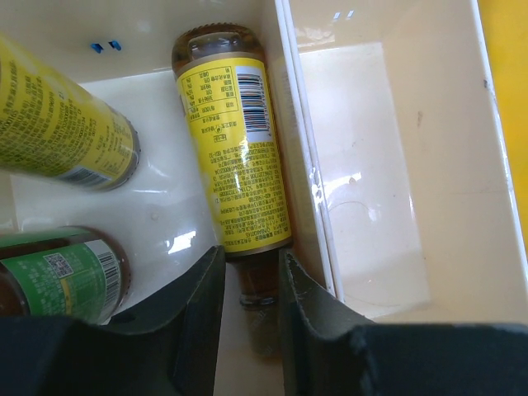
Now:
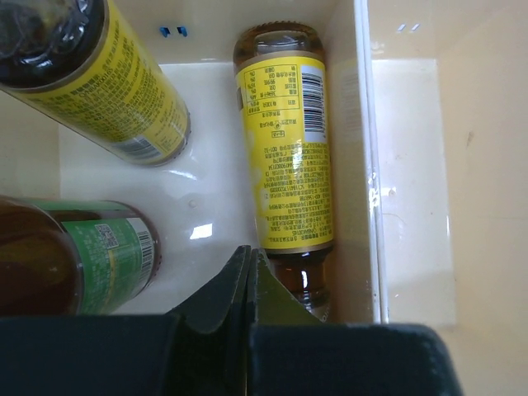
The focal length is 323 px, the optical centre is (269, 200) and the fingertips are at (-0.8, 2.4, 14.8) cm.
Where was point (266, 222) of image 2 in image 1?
[220, 226]
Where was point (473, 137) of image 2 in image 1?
[422, 116]
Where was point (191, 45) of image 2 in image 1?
[128, 58]
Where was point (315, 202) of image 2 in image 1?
[265, 202]
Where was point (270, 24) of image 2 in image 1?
[201, 28]
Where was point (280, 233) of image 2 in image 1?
[234, 236]
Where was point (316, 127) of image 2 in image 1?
[259, 126]
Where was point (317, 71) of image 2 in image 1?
[254, 70]
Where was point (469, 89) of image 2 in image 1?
[414, 67]
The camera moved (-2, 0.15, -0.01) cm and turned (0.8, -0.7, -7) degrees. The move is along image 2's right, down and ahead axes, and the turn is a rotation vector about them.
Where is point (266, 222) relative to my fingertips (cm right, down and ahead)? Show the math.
Same point in image 1: (220, 226)
Lens distortion: small
Without the rotation = (220, 226) rotated by (-0.8, 0.7, 7) degrees = (221, 225)
Disparity in x = 221 - 266 = -45 px
Pixels from centre = 221 - 269 = -48 px
Depth = (focal length * move right - pixels from centre * move ahead) / disparity = (323 * (-2) - (-48) * (-0.01)) / (-45) = (-646 - 0.48) / (-45) = -646.48 / (-45) = 14.4 cm
Right of the camera = (x - centre x) * depth / focal length = (266 - 269) * 14.4 / 323 = -0.1 cm
Down from the camera = (y - centre y) * depth / focal length = (222 - 200) * 14.4 / 323 = 1.0 cm
Offset = (right, down, depth) - fingertips = (-0.1, 1.0, 14.4) - (-0.8, 2.4, 14.8) = (0.7, -1.4, -0.4) cm
Between the fingers? maybe
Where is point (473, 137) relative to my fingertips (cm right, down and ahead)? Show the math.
Same point in image 1: (422, 116)
Lens distortion: small
Without the rotation = (422, 116) rotated by (-0.8, 0.7, 7) degrees = (435, 140)
Disparity in x = 435 - 473 = -38 px
Pixels from centre = 435 - 269 = 166 px
Depth = (focal length * move right - pixels from centre * move ahead) / disparity = (323 * (-2) - 166 * (-0.01)) / (-38) = (-646 - (-1.66)) / (-38) = -644.34 / (-38) = 17.0 cm
Right of the camera ~ 10.9 cm
Down from the camera ~ -3.4 cm
Offset = (right, down, depth) - fingertips = (10.9, -3.4, 17.0) - (-0.8, 2.4, 14.8) = (11.7, -5.8, 2.2) cm
Between the fingers? no
